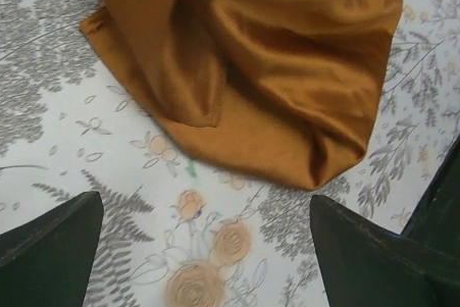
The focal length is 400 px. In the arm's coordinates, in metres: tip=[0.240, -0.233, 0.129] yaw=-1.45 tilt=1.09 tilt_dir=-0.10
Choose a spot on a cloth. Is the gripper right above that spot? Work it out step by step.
Cloth: at (247, 20)
Going straight down, the gripper lands at: (136, 210)
Error right in the image: about 0.054 m
Error up in the image: about 0.116 m
Image right, in the arm's axes = (cos(yaw), sin(yaw)) = (cos(-1.45), sin(-1.45)) = (0.121, -0.993)
Image up, in the arm's axes = (-sin(yaw), cos(yaw)) = (0.993, 0.121)
Move = error right * image right + error up * image up = 0.054 * (0.121, -0.993) + 0.116 * (0.993, 0.121) = (0.122, -0.040) m
Target = tip + move = (0.240, -0.233) + (0.122, -0.040) = (0.362, -0.273) m
Length of the move = sqrt(0.122^2 + (-0.040)^2) = 0.128 m
Lined up (within 0.02 m)? 0.128 >= 0.02, so no
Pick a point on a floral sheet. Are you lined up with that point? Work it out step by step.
Floral sheet: at (10, 120)
Going straight down, the gripper lands at: (136, 210)
Error right in the image: about -0.075 m
Error up in the image: about 0.048 m
Image right, in the arm's axes = (cos(yaw), sin(yaw)) = (cos(-1.45), sin(-1.45)) = (0.121, -0.993)
Image up, in the arm's axes = (-sin(yaw), cos(yaw)) = (0.993, 0.121)
Move = error right * image right + error up * image up = -0.075 * (0.121, -0.993) + 0.048 * (0.993, 0.121) = (0.039, 0.080) m
Target = tip + move = (0.240, -0.233) + (0.039, 0.080) = (0.279, -0.153) m
Length of the move = sqrt(0.039^2 + 0.080^2) = 0.089 m
Lined up (within 0.02 m)? 0.089 >= 0.02, so no
